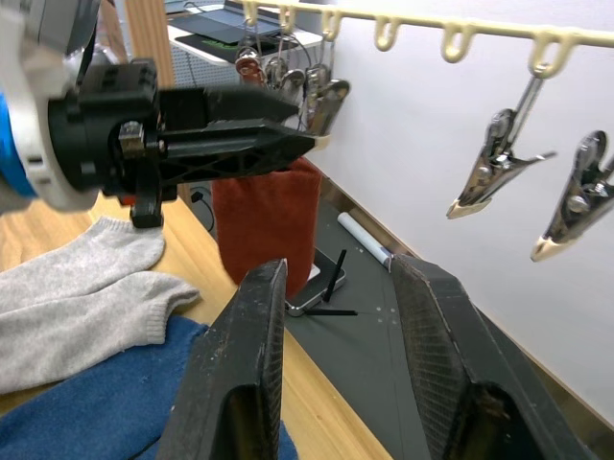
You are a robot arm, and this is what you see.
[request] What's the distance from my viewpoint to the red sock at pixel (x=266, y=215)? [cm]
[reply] 25.2
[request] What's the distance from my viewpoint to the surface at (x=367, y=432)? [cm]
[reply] 28.3
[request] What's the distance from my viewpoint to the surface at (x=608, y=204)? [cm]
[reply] 12.5
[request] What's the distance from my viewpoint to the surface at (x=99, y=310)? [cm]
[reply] 32.5
